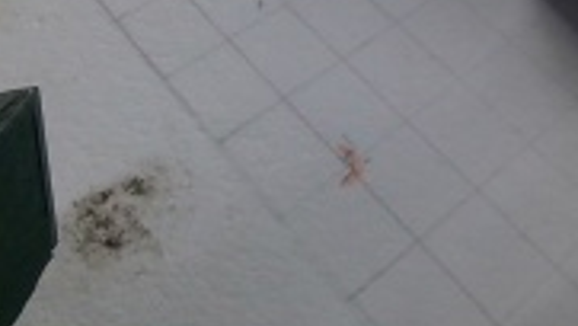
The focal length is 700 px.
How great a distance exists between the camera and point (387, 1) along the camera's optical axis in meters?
0.188

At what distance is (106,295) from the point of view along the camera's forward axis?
0.490 ft

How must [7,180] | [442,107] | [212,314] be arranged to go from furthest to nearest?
[442,107], [212,314], [7,180]

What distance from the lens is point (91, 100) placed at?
171 millimetres

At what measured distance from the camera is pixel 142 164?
6.44 inches

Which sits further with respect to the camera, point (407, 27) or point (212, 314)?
point (407, 27)

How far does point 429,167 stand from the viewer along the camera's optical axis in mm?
164

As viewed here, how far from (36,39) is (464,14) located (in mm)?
115

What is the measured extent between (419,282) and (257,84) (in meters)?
0.062

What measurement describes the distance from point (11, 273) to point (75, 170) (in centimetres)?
7.8

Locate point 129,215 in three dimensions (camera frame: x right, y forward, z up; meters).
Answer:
(-0.035, 0.158, -0.011)

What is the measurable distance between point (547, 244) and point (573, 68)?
0.168 feet

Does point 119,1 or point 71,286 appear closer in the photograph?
point 71,286

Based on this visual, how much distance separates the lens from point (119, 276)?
151 millimetres

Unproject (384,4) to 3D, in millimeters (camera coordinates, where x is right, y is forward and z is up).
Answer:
(26, 187, 44)

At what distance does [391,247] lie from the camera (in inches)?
6.11

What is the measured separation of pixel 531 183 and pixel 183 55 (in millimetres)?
91

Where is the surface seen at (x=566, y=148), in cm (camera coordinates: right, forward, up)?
(6.8, 16.7, 0.4)

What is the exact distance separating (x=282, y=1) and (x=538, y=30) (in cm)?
7.0

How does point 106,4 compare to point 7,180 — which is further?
point 106,4

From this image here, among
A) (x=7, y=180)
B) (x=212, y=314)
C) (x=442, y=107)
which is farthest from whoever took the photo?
(x=442, y=107)

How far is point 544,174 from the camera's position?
0.164m

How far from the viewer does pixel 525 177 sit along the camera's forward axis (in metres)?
0.164
